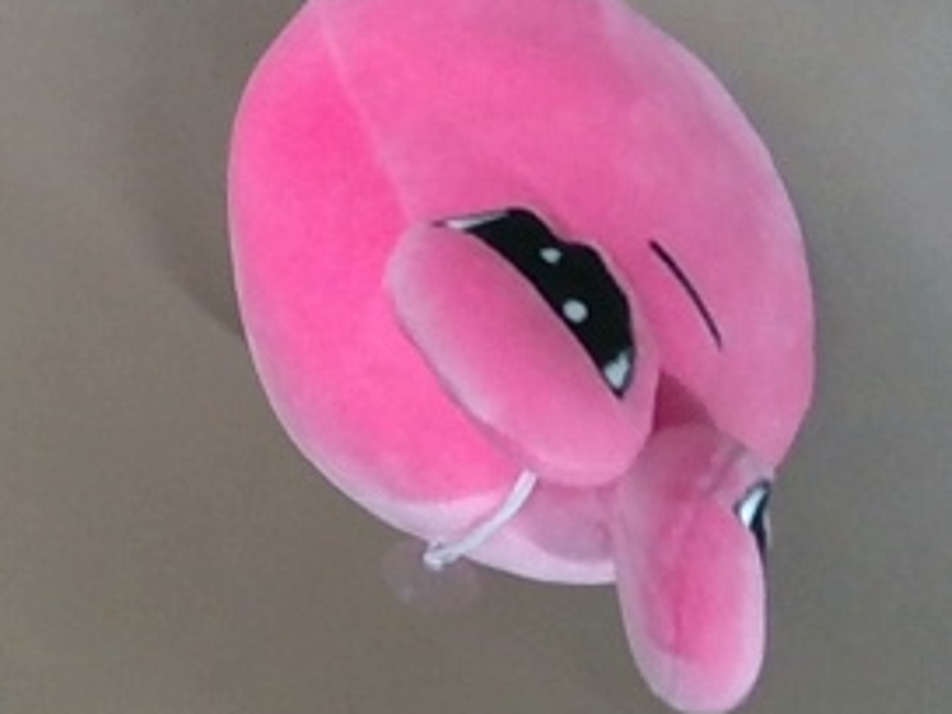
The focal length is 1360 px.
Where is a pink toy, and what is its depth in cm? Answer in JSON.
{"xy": [523, 264], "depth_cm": 26.4}
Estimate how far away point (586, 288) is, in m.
0.268
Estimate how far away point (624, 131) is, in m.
0.310
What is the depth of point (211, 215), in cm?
44.0
